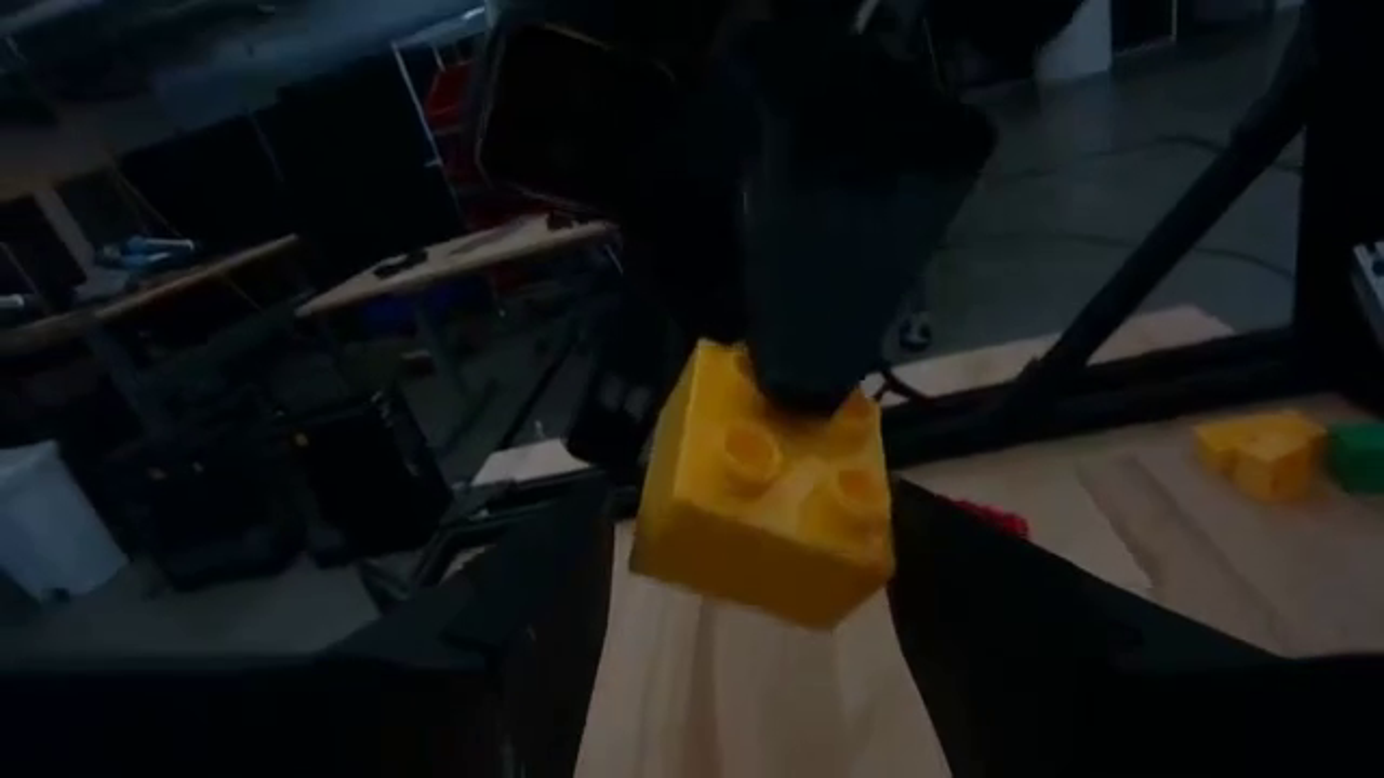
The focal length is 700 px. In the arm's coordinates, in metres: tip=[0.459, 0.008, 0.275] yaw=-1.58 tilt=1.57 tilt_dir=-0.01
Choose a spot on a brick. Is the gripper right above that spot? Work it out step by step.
Brick: pixel (770, 487)
Going straight down, the gripper lands at: (761, 516)
Gap right in the picture ≈ 0.004 m
Gap up in the picture ≈ -0.017 m (measured parallel to the ground, though from here the point appears above the landing spot)
Picture right, in the arm's axes = (cos(yaw), sin(yaw)) = (cos(-1.58), sin(-1.58)) = (-0.009, -1.000)
Picture up, in the arm's axes = (-sin(yaw), cos(yaw)) = (1.000, -0.009)
Move = gap right × picture right + gap up × picture up = 0.004 × (-0.009, -1.000) + (-0.017) × (1.000, -0.009) = (-0.017, -0.004) m
Target = tip + move = (0.459, 0.008) + (-0.017, -0.004) = (0.442, 0.004) m
Length of the move = √((-0.017)² + (-0.004)²) = 0.017 m
Lined up (within 0.02 m)? 0.017 < 0.02, so yes
